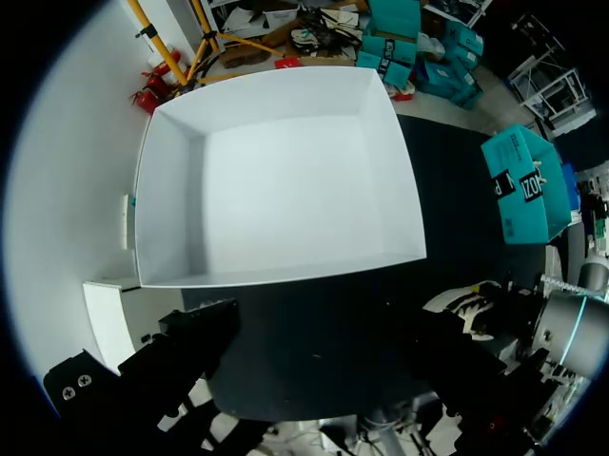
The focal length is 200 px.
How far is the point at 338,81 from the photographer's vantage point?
0.259 m

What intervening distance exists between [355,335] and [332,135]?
0.386 m

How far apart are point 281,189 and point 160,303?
945 mm

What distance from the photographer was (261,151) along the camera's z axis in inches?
13.90

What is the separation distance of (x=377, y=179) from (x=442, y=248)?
0.201 metres

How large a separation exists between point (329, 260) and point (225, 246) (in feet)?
0.615

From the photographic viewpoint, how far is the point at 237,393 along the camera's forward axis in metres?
0.322

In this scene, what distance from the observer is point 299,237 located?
34.5cm

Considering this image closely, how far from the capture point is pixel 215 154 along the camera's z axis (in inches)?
13.89

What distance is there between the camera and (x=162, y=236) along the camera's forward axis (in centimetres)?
27.3

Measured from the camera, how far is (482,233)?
1.162 feet

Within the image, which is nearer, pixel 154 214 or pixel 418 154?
pixel 154 214

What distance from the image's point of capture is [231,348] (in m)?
0.330

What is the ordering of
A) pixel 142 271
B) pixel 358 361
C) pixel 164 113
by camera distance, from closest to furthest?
pixel 142 271 → pixel 164 113 → pixel 358 361

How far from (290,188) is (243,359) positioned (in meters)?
0.348

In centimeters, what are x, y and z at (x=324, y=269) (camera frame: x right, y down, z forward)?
(2.0, 4.8, 26.8)

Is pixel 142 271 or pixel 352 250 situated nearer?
pixel 142 271

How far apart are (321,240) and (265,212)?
110mm

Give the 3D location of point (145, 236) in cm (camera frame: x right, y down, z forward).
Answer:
(-25.2, 0.4, 23.0)

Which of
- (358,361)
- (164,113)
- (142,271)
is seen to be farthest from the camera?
(358,361)

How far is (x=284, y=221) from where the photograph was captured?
0.346m

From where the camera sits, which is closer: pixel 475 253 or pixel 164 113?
pixel 164 113

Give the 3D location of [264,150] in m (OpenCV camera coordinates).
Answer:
(-0.088, -0.158, 0.353)
